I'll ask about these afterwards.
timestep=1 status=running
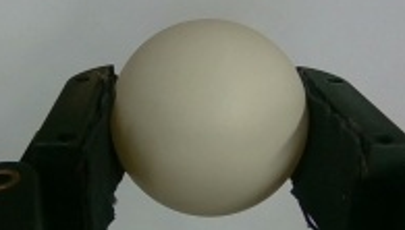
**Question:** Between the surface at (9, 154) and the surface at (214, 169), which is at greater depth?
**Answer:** surface at (9, 154)

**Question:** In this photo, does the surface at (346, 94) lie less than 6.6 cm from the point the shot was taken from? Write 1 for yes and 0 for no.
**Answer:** 0

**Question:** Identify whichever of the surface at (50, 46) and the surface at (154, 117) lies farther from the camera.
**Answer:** surface at (50, 46)

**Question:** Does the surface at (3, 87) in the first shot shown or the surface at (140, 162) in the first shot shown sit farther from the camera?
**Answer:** surface at (3, 87) in the first shot shown

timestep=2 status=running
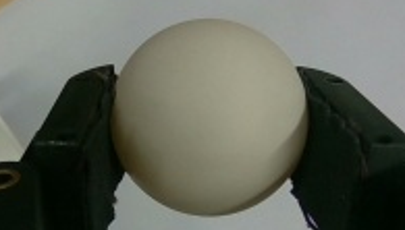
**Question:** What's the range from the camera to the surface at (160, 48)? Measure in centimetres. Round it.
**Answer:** 9

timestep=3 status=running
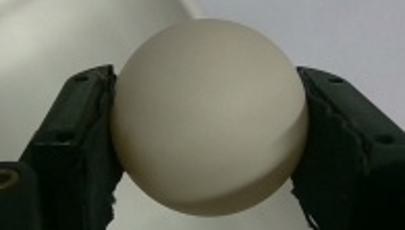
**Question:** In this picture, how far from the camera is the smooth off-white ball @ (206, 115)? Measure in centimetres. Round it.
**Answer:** 9

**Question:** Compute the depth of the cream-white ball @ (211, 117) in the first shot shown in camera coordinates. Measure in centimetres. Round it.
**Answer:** 8

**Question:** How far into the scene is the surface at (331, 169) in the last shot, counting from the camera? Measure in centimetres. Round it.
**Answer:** 9

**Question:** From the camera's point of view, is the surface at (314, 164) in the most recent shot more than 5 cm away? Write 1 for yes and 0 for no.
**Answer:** 1

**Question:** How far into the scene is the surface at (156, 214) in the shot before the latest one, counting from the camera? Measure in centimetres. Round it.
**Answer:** 31

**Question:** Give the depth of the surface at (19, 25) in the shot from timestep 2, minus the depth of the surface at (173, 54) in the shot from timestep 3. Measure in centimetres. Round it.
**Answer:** 25

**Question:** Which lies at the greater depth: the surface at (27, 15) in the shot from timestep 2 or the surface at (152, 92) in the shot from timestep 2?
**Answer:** surface at (27, 15) in the shot from timestep 2

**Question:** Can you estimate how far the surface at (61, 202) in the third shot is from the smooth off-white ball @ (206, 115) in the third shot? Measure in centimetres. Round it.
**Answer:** 3

